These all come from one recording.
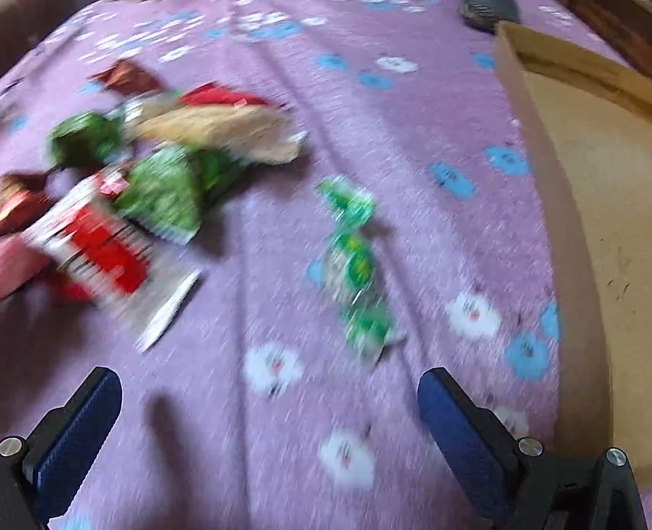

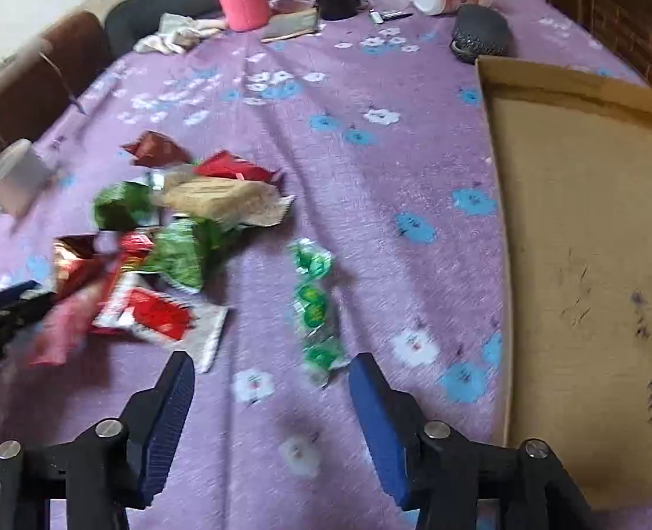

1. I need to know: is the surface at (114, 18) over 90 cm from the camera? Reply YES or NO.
YES
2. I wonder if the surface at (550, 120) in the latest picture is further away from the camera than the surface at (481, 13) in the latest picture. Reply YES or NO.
NO
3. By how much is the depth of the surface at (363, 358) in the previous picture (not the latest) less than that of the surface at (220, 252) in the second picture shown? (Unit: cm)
8 cm
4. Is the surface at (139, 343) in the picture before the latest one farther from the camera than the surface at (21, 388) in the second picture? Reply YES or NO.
NO
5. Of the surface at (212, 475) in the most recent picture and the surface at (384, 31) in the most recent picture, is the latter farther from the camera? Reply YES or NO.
YES
